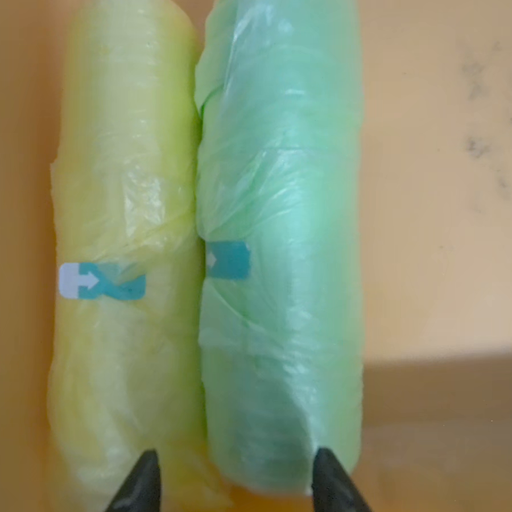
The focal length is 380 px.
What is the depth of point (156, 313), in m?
0.102
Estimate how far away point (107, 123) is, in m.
0.109
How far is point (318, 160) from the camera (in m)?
0.099
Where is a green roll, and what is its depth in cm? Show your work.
Position in the image: (280, 63)
Endpoints: (197, 217), (357, 214)
Size in the image = sqrt((357 - 197)**2 + (217 - 214)**2) = 160 px
Actual size ~ 4.4 cm
Distance from the camera = focal length * actual size / size in the image = 380 * 4.4 / 160 = 10.5 cm
